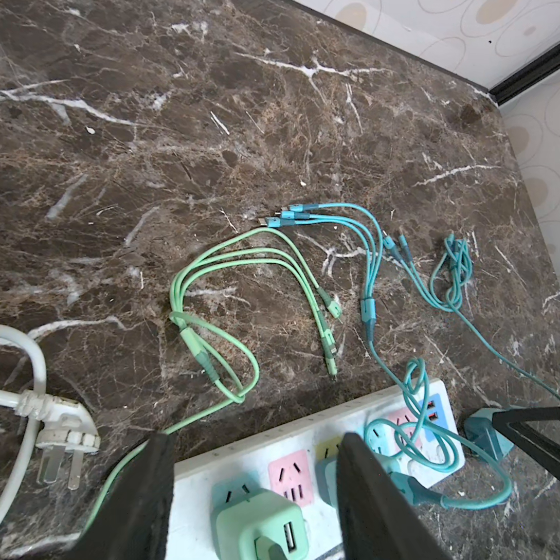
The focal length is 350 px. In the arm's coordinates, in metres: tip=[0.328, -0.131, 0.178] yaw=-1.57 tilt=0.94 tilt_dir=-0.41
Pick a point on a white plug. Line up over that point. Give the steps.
White plug: pixel (68, 434)
Spot straight below the gripper: (136, 420)
Gap right in the image ~ -0.041 m
Gap up in the image ~ -0.004 m
Image right, in the arm's axes = (cos(yaw), sin(yaw)) = (cos(-1.57), sin(-1.57)) = (0.001, -1.000)
Image up, in the arm's axes = (-sin(yaw), cos(yaw)) = (1.000, 0.001)
Move = gap right * image right + gap up * image up = -0.041 * (0.001, -1.000) + (-0.004) * (1.000, 0.001) = (-0.004, 0.041) m
Goal = tip + move = (0.328, -0.131) + (-0.004, 0.041) = (0.324, -0.090) m
Length of the move = sqrt((-0.004)**2 + 0.041**2) = 0.041 m
Lined up before moving (within 0.02 m)? 0.041 >= 0.02, so no
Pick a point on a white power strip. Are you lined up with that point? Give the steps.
White power strip: pixel (212, 474)
Spot straight below the gripper: (136, 420)
Gap right in the image ~ 0.045 m
Gap up in the image ~ -0.029 m
Image right, in the arm's axes = (cos(yaw), sin(yaw)) = (cos(-1.57), sin(-1.57)) = (0.001, -1.000)
Image up, in the arm's axes = (-sin(yaw), cos(yaw)) = (1.000, 0.001)
Move = gap right * image right + gap up * image up = 0.045 * (0.001, -1.000) + (-0.029) * (1.000, 0.001) = (-0.029, -0.045) m
Goal = tip + move = (0.328, -0.131) + (-0.029, -0.045) = (0.299, -0.176) m
Length of the move = sqrt((-0.029)**2 + (-0.045)**2) = 0.054 m
Lined up (within 0.02 m)? 0.054 >= 0.02, so no
